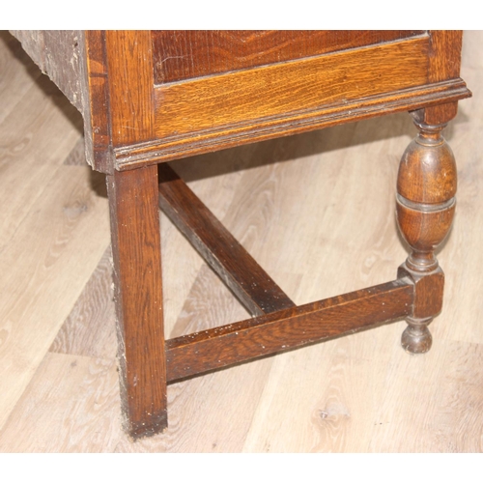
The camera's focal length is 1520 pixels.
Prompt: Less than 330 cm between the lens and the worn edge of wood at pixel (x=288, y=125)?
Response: Yes

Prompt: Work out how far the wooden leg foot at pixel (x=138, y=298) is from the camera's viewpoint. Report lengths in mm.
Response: 1937 mm

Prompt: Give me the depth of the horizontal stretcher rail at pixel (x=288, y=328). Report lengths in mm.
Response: 2073 mm

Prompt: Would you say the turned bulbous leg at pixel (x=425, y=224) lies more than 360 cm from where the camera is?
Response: No

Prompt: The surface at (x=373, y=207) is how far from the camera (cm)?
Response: 259.1 cm

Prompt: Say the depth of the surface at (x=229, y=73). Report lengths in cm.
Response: 180.3 cm

